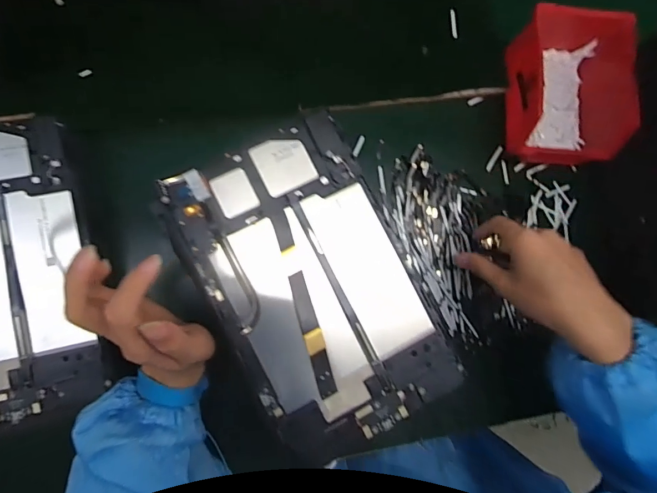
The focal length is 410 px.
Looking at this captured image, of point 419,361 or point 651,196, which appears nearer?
point 419,361

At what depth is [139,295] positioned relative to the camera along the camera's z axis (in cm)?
23.7

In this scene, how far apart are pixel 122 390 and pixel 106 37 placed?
33.3cm

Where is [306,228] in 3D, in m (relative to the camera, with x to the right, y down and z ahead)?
(-0.018, -0.014, 0.322)

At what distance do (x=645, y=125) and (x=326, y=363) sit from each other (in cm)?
38.9

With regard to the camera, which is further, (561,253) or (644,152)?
(644,152)

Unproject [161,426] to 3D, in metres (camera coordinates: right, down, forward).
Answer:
(-0.130, 0.139, 0.312)

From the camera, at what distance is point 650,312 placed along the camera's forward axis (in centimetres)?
45.4

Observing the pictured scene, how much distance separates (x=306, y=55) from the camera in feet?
1.46

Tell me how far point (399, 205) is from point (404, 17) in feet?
0.67

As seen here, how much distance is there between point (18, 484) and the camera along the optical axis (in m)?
0.37

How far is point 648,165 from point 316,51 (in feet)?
1.16

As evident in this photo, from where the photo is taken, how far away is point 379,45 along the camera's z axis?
459 mm

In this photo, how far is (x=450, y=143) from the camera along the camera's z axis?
46.6cm

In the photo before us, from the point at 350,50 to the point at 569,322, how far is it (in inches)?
13.41

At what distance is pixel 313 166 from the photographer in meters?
0.33

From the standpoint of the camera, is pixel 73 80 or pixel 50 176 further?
pixel 73 80

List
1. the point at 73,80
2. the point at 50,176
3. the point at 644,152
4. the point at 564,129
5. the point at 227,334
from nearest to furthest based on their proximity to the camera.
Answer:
the point at 227,334
the point at 50,176
the point at 73,80
the point at 644,152
the point at 564,129

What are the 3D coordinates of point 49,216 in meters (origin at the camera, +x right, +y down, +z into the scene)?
(-0.235, -0.025, 0.333)

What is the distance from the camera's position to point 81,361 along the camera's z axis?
0.33 metres

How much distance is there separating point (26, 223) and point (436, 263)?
1.275ft

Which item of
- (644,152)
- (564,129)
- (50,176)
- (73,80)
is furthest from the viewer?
(564,129)

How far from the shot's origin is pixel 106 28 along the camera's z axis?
390mm
